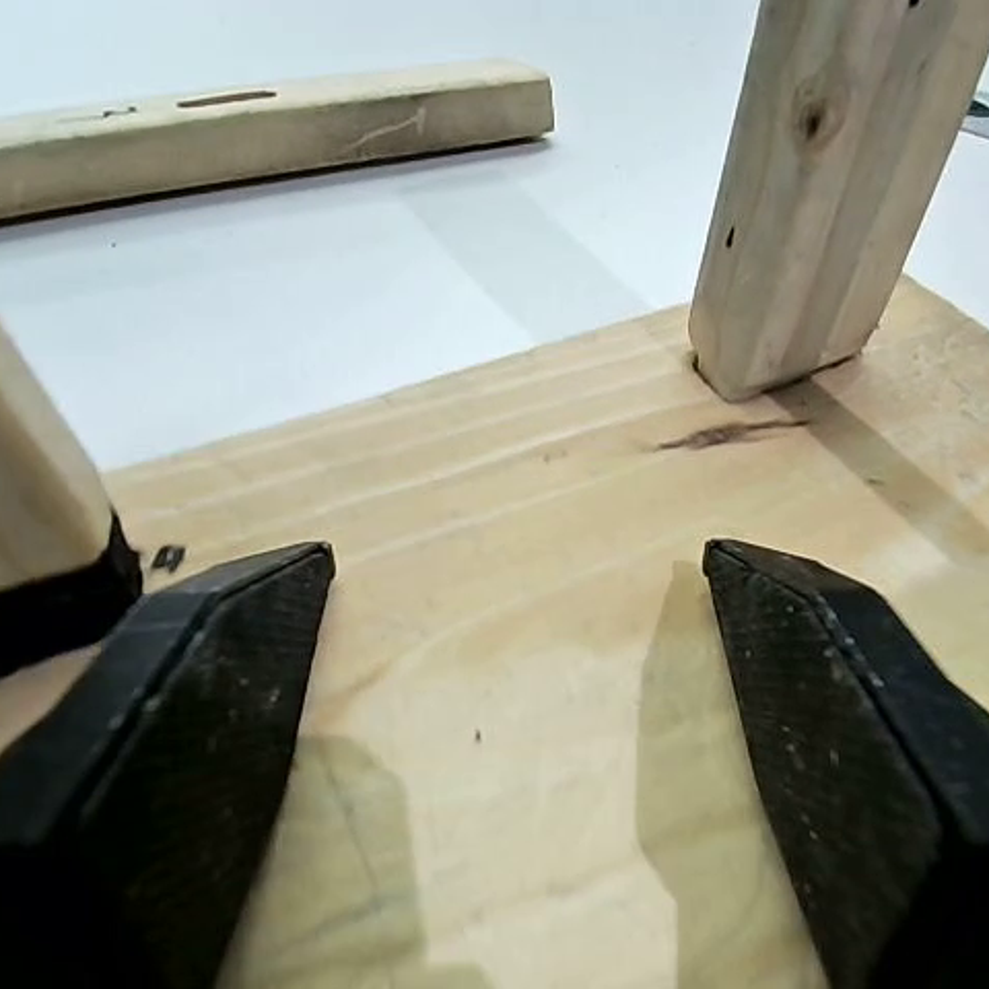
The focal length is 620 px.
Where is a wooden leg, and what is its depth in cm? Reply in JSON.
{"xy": [858, 87], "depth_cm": 10.4}
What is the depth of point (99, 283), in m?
0.17
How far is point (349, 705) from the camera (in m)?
0.09
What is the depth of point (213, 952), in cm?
6.8
